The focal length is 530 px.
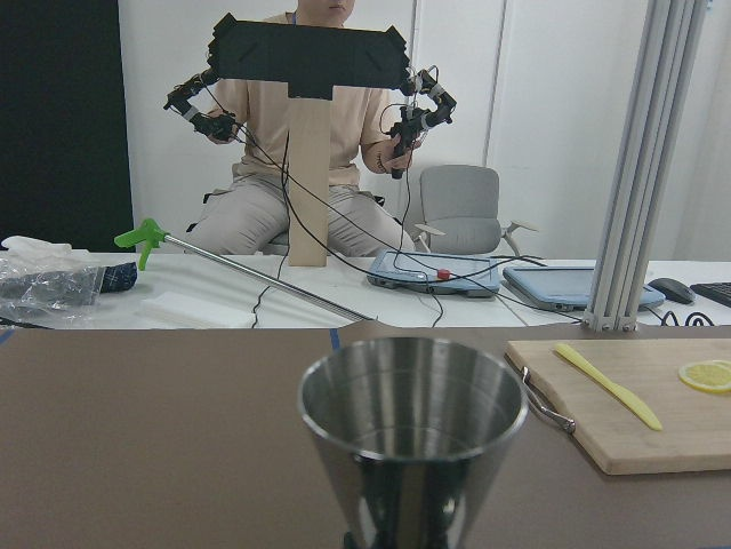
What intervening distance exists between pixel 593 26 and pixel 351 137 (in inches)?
62.71

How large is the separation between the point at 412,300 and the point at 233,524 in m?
0.78

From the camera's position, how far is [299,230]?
4.177 feet

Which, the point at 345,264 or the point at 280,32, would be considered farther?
the point at 345,264

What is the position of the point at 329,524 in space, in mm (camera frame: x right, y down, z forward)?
(-27, 181, 389)

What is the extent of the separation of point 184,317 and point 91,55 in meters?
1.76

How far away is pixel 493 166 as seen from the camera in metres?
2.69

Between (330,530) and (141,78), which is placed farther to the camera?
(141,78)

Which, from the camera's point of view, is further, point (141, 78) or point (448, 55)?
point (448, 55)

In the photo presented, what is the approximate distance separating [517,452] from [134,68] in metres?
2.38

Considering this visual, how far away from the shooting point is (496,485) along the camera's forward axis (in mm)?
439

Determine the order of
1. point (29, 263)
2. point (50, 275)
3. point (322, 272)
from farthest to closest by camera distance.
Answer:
point (322, 272), point (29, 263), point (50, 275)

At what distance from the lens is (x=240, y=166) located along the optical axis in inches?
67.74

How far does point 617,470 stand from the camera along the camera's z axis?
0.46 meters

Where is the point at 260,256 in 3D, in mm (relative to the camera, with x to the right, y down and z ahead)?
(-270, -53, 1364)

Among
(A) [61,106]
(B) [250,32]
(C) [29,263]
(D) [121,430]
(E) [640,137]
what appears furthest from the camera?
(A) [61,106]

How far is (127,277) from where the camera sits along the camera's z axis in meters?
1.07

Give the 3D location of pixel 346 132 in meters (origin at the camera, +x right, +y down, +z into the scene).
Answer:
(-0.063, -0.468, 1.713)

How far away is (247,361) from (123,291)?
588 mm

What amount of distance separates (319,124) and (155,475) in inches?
37.20

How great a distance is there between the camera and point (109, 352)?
617mm

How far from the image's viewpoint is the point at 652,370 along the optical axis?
0.62 meters

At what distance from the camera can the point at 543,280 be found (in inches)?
47.88
